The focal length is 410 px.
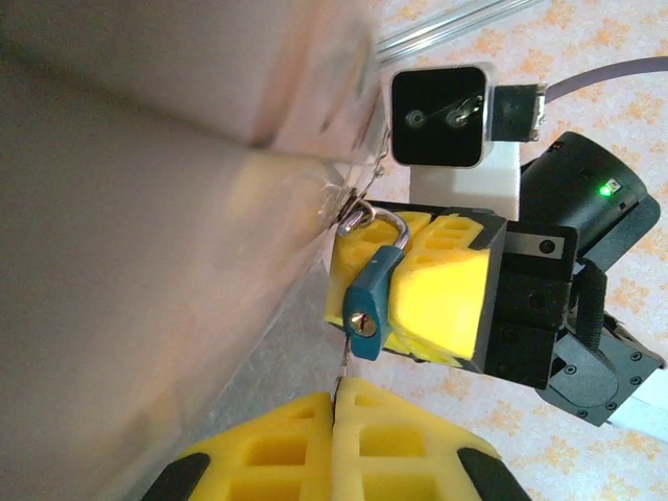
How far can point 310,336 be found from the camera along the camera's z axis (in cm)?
55.0

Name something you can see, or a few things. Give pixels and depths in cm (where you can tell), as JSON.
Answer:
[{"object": "teal padlock", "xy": [367, 303], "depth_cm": 11.4}, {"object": "thin key", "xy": [342, 367]}]

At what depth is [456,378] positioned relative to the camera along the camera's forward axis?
2.345ft

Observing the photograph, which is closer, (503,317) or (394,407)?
(394,407)

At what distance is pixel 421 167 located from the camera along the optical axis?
214mm

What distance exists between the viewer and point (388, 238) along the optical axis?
14.5cm

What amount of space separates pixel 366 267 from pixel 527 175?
18.2 cm

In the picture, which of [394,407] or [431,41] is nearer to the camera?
[394,407]

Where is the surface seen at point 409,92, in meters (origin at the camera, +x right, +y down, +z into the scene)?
(0.037, -0.073, 0.187)

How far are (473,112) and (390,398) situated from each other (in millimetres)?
143

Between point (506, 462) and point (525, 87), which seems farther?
point (506, 462)

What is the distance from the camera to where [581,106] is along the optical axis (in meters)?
0.693

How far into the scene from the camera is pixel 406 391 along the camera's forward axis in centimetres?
73.4

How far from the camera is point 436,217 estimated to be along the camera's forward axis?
0.549 feet

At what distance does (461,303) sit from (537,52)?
78.0 centimetres

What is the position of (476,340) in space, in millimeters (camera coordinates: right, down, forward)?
(48, 29, 134)

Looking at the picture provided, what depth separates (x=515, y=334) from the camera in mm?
176

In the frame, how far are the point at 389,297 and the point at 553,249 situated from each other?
102mm
